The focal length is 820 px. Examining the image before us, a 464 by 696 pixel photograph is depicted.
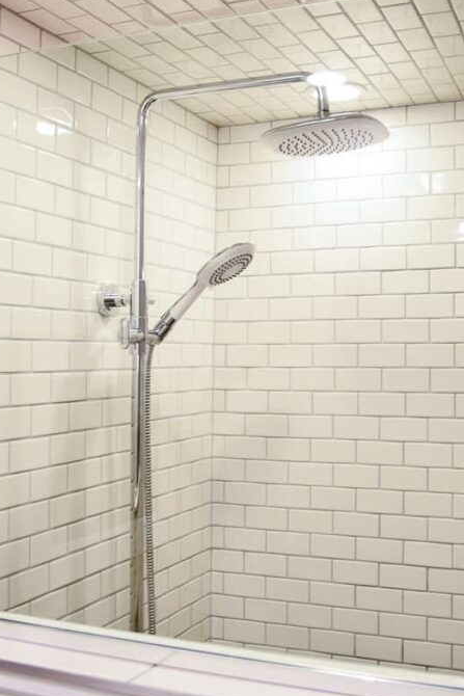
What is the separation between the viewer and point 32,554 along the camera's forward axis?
182 cm

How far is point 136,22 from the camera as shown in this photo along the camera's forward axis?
1978 millimetres

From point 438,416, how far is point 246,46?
0.84 m

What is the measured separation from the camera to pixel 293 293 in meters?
1.72

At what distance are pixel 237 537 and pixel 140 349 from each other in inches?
18.4

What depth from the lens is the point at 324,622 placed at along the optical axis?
181 centimetres

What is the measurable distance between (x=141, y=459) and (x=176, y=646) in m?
0.51

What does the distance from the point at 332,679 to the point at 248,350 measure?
72 centimetres

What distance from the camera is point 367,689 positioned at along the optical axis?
48.1 inches

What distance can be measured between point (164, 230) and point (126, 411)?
0.41 m

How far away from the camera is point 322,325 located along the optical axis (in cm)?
173

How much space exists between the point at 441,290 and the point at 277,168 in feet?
1.36

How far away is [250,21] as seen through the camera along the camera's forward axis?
157cm

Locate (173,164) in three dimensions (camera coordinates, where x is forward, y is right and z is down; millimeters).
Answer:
(1800, -129, -408)

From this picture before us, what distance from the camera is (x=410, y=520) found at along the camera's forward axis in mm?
1759

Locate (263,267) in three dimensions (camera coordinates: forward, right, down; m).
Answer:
(1.72, 0.07, -0.17)

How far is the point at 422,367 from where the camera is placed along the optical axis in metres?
1.67

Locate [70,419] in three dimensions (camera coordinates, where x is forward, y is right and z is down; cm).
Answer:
(185, -36, 16)
